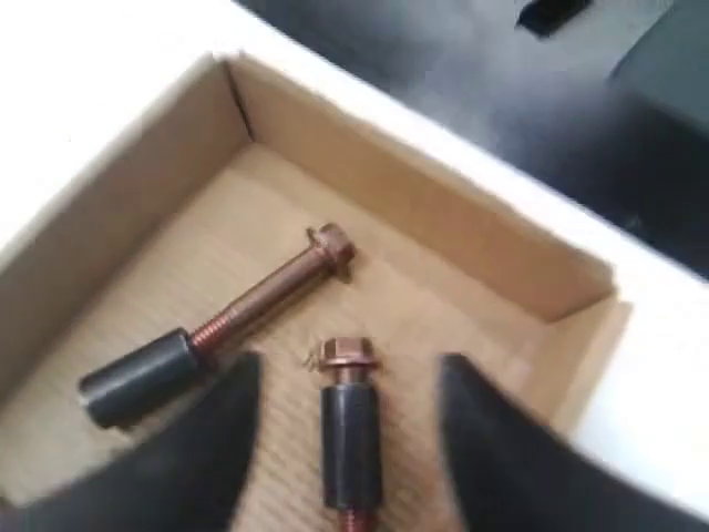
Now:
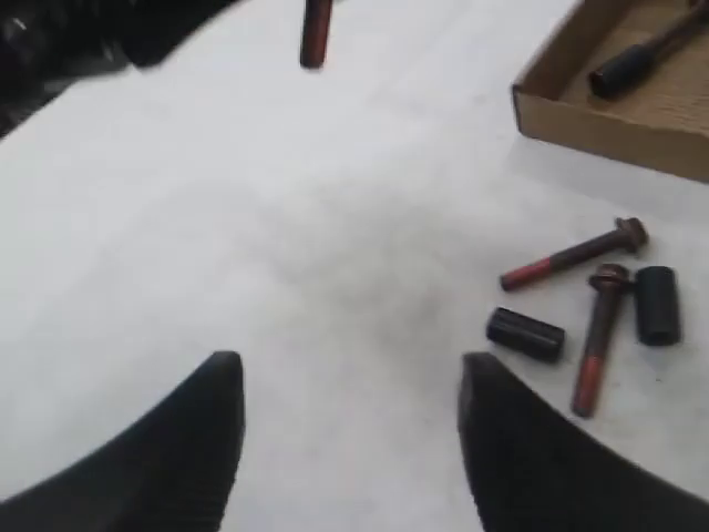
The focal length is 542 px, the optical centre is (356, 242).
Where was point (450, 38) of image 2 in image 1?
out of view
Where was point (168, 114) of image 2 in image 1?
out of view
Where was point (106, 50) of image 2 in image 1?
moved
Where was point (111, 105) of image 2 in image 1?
out of view
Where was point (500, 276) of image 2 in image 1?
out of view
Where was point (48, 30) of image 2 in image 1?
moved
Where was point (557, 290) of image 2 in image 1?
out of view
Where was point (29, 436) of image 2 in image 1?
out of view
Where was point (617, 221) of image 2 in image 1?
out of view
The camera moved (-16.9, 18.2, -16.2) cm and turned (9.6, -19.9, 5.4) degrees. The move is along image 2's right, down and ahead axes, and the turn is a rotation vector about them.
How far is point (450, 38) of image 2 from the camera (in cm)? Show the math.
Same point in image 1: out of view, so can't triangulate
Estimated depth ≈ 44.4 cm
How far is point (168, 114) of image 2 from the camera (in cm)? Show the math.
Same point in image 1: out of view, so can't triangulate
Estimated depth ≈ 53.2 cm
